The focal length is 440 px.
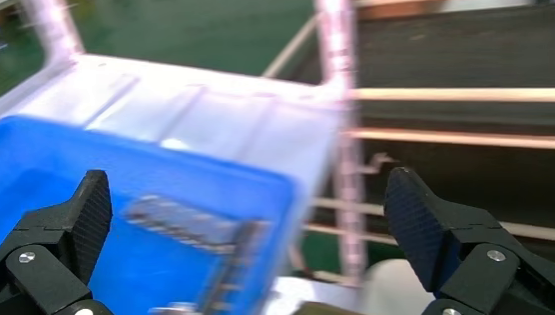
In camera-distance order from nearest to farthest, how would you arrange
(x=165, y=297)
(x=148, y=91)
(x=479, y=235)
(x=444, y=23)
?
(x=479, y=235) → (x=165, y=297) → (x=148, y=91) → (x=444, y=23)

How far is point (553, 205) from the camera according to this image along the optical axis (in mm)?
1467

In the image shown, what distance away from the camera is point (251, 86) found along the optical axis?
0.65m

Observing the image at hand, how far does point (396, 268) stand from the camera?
2.576 feet

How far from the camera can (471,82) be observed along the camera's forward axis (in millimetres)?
1222

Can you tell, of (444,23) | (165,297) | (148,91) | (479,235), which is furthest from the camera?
(444,23)

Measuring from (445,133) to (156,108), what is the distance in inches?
29.52

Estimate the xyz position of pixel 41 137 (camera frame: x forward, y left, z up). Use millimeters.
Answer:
(468, 271, 23)

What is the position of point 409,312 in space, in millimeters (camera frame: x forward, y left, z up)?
(698, -201, -239)

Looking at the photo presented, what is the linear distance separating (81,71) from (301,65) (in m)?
0.86

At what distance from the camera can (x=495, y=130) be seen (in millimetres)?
1061

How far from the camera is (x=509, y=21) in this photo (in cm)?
149.6

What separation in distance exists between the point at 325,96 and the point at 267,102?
0.266 feet

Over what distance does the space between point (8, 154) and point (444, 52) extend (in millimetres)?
1252

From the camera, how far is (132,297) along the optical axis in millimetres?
367

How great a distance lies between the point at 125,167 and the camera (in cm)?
44.8

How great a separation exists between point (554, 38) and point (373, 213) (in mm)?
734

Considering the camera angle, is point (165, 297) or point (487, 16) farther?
point (487, 16)

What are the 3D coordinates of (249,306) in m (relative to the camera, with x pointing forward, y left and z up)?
(0.312, 0.021, -0.107)

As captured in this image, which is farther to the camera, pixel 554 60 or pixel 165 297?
pixel 554 60

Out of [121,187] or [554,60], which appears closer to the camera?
[121,187]

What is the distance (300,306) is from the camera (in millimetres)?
688

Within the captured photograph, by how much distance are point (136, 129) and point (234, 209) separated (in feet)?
0.84
